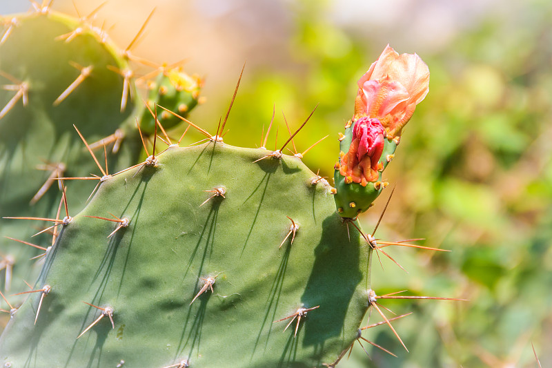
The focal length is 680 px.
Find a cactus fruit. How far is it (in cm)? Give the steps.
Pixel: (377, 128)
Endpoints: (342, 216), (406, 54)
Size in pixels = √((406 - 342)² + (216 - 54)²) = 174 px
Actual size ≈ 7.3 cm
Depth = focal length · actual size / size in pixels = 680 · 7.3 / 174 = 28.5 cm
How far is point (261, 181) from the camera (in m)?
0.312
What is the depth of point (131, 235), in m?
0.316
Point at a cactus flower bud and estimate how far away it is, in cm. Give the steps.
Pixel: (392, 90)
Endpoints: (376, 117), (413, 54)
Size in pixels = √((413 - 376)² + (117 - 54)²) = 73 px
Actual size ≈ 3.1 cm
Depth = focal length · actual size / size in pixels = 680 · 3.1 / 73 = 28.9 cm
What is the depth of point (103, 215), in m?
0.317
